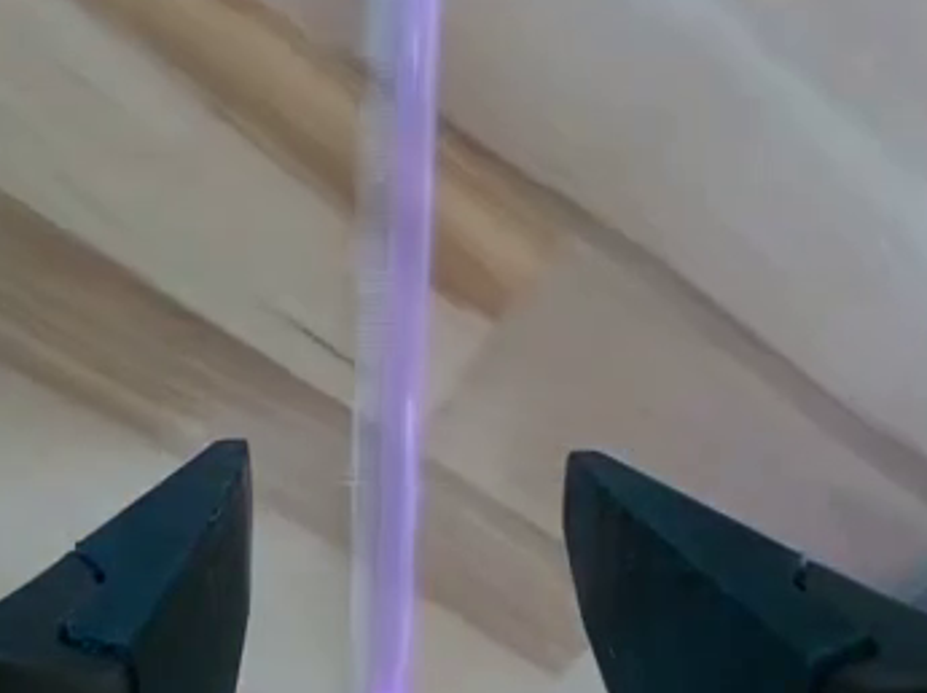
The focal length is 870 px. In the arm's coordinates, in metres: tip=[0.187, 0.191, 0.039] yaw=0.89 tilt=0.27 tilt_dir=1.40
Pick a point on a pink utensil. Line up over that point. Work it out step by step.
Pink utensil: at (399, 350)
Going straight down, the gripper lands at: (357, 409)
Error right in the image ~ 0.007 m
Error up in the image ~ 0.009 m
Image right, in the arm's axes = (cos(yaw), sin(yaw)) = (cos(0.89), sin(0.89)) = (0.629, 0.777)
Image up, in the arm's axes = (-sin(yaw), cos(yaw)) = (-0.777, 0.629)
Move = error right * image right + error up * image up = 0.007 * (0.629, 0.777) + 0.009 * (-0.777, 0.629) = (-0.003, 0.011) m
New position = tip + move = (0.187, 0.191) + (-0.003, 0.011) = (0.184, 0.202) m
Distance to move = sqrt((-0.003)**2 + 0.011**2) = 0.011 m
Lined up before the move (within 0.02 m)? 0.011 < 0.02, so yes
